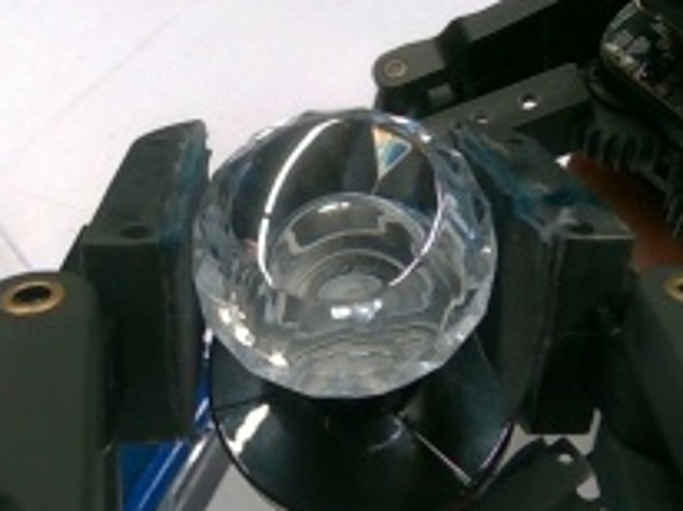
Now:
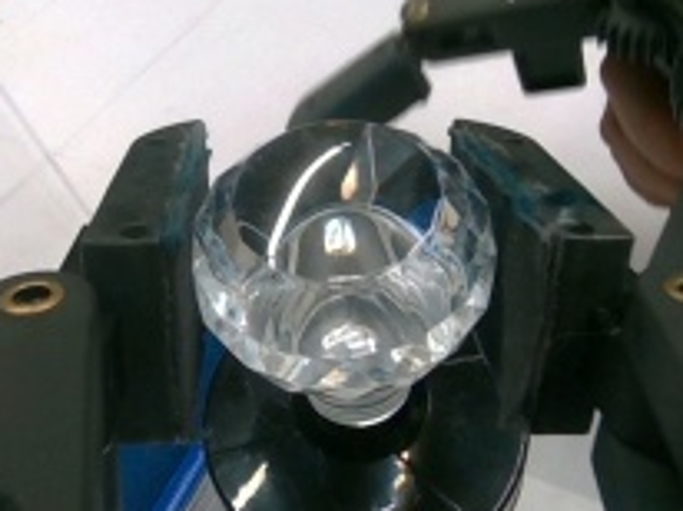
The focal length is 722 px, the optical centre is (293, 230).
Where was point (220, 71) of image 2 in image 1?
[166, 95]
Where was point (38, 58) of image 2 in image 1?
out of view
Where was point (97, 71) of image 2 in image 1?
[37, 91]
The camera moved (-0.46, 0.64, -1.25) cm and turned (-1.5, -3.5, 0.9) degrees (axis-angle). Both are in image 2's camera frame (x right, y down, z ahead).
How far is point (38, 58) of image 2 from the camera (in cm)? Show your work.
Same point in image 1: out of view, so can't triangulate
Depth ≈ 40.7 cm
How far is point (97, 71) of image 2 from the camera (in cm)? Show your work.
Same point in image 1: (37, 91)
Lens distortion: small
Without the rotation = (37, 91) rotated by (1.5, 3.5, -0.9) degrees = (82, 78)
Shift in x = 82 − 97 = -15 px
Pixels from centre = 82 − 293 = -211 px
Depth = (focal length × move right − pixels from centre × move ahead) / shift = (722 × (-0.46) − (-211) × (-1.25)) / (-15) = (-332.12 − 263.75) / (-15) = -595.87 / (-15) = 39.7 cm
